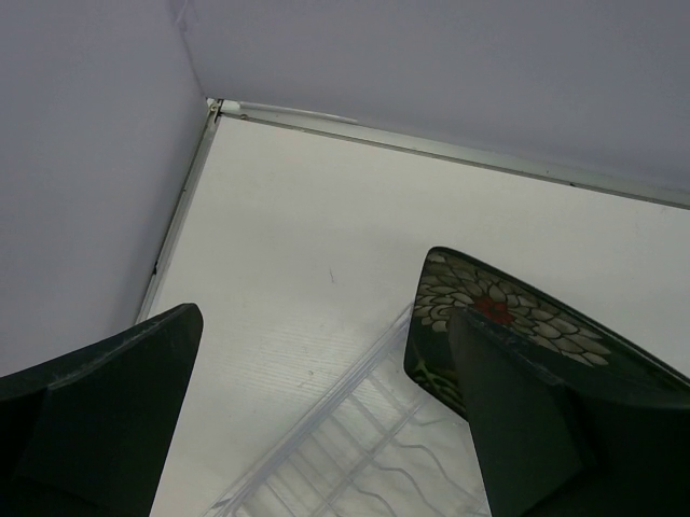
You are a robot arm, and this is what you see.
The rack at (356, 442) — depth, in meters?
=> 0.444
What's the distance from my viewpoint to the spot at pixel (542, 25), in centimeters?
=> 39.3
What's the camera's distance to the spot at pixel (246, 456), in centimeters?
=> 43.6
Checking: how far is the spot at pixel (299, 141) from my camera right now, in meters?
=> 0.560
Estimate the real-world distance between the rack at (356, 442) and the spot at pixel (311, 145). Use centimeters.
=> 36.8
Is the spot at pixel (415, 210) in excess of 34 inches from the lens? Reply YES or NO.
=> NO
